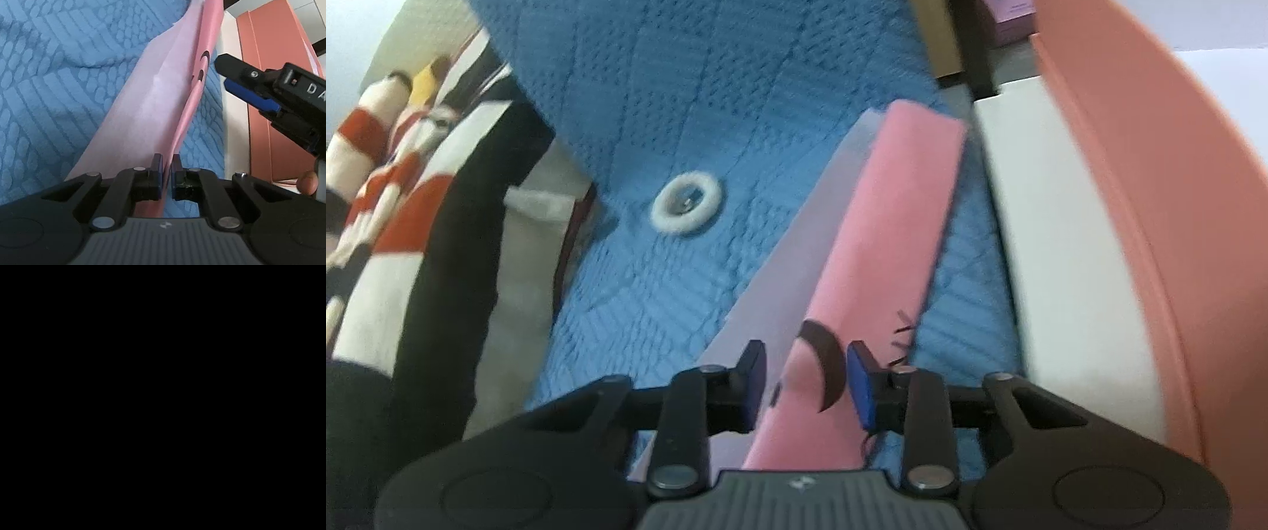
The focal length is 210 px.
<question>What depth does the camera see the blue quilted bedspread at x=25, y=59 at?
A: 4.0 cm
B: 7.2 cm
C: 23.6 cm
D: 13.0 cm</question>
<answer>D</answer>
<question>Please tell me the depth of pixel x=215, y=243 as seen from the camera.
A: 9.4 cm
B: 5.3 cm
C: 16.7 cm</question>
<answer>B</answer>
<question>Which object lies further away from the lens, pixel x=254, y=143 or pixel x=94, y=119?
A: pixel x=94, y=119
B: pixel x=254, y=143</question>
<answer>B</answer>
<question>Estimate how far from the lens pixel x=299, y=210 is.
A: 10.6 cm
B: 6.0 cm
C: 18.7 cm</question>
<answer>B</answer>
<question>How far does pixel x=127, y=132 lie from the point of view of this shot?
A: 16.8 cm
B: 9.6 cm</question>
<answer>A</answer>
